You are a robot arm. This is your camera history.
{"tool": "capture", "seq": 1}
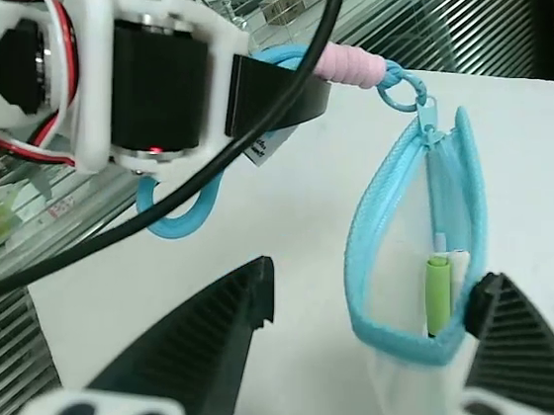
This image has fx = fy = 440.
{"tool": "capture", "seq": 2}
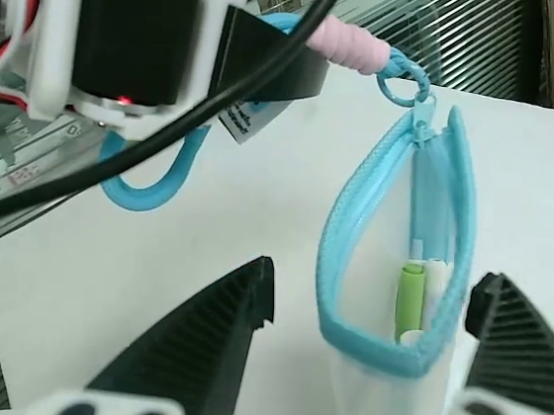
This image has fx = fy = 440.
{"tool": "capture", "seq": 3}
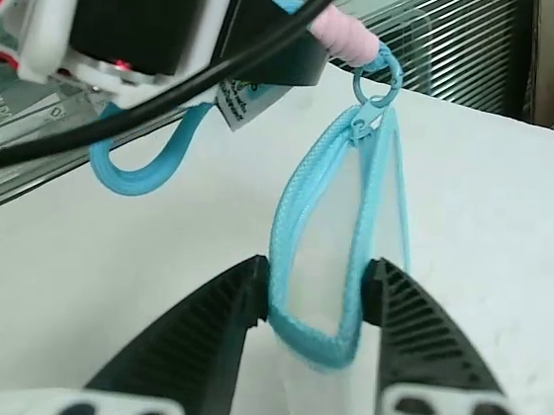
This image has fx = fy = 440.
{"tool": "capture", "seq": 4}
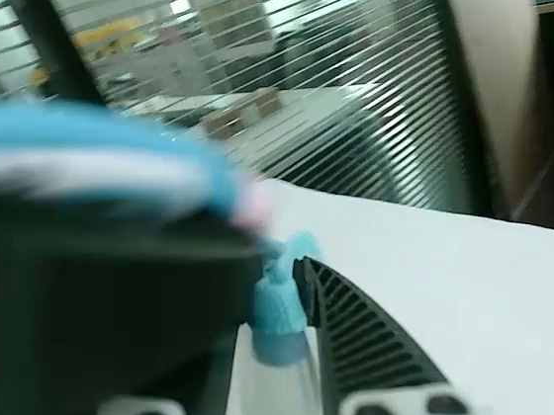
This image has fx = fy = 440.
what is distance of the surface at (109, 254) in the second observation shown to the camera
51.0 cm
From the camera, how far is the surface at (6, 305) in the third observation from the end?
49.3 cm
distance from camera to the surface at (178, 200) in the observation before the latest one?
49.4 cm
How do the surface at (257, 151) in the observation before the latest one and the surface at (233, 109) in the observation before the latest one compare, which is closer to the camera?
the surface at (233, 109) in the observation before the latest one
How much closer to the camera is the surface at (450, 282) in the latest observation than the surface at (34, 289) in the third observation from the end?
20.0 cm
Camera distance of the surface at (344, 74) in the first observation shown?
18.2 cm
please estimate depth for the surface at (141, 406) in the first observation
7.4 cm
